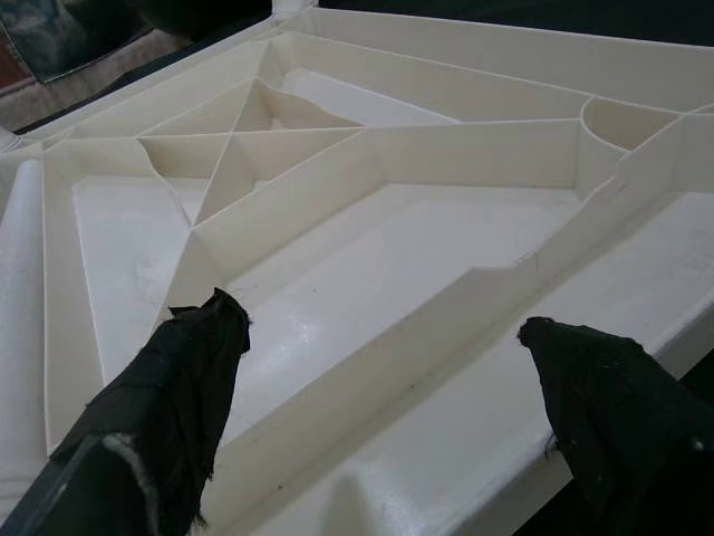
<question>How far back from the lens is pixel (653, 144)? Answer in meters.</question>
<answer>Pixel (653, 144) sits about 0.161 meters away.</answer>
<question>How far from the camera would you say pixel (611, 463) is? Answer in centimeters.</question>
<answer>It's 7.0 centimeters away.</answer>
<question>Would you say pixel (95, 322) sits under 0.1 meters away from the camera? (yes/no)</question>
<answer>No</answer>
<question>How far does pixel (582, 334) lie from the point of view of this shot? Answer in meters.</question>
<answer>0.083 meters from the camera.</answer>
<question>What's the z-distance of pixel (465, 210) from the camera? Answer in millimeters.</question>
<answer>I'd say 213 millimeters.</answer>
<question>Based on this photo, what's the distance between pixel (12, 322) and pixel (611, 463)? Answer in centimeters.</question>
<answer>23.5 centimeters or so.</answer>
